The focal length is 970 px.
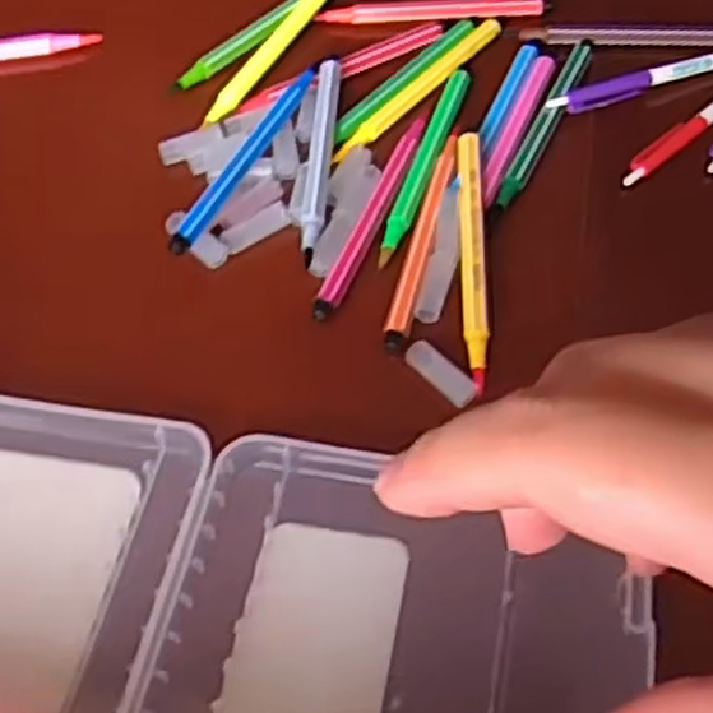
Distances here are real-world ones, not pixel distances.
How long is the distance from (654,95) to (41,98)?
295mm

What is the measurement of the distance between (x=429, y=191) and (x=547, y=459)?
12.01 inches

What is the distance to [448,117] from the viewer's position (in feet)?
1.48

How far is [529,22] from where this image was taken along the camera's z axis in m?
0.48

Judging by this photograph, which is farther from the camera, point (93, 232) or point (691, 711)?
point (93, 232)

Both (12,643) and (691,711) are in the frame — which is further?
(12,643)

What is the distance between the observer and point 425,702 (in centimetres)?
31.7

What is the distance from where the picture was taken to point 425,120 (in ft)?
1.49

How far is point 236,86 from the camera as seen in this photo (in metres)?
0.47

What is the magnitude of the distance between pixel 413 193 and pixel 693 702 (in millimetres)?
310

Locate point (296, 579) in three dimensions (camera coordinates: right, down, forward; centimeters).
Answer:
(-2.0, 7.6, 34.1)

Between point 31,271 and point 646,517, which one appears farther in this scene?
point 31,271

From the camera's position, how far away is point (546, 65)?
46.2 centimetres

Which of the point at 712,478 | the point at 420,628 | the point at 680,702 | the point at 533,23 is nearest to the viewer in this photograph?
the point at 712,478

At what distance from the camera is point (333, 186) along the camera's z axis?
430mm

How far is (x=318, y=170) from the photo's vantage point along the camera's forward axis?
426mm

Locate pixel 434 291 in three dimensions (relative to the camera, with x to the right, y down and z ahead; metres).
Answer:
(0.032, -0.027, 0.401)

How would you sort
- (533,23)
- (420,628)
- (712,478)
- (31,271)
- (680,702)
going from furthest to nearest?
1. (533,23)
2. (31,271)
3. (420,628)
4. (680,702)
5. (712,478)

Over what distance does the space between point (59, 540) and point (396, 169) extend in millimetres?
208

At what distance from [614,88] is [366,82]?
119 millimetres

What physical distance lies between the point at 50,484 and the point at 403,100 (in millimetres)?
232

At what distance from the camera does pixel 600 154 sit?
437mm

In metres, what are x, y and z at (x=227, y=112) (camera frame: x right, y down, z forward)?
(-0.062, -0.117, 0.465)
